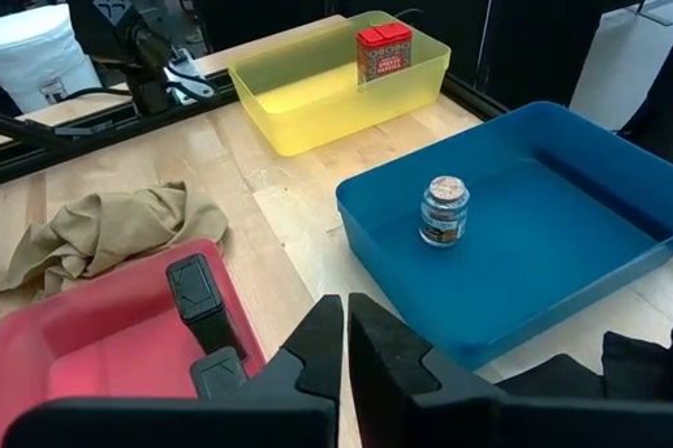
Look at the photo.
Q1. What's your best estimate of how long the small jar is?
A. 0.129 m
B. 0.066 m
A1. B

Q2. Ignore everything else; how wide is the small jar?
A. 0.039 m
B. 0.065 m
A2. A

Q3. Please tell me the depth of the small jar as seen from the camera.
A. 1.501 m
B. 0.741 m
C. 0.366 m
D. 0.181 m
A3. C

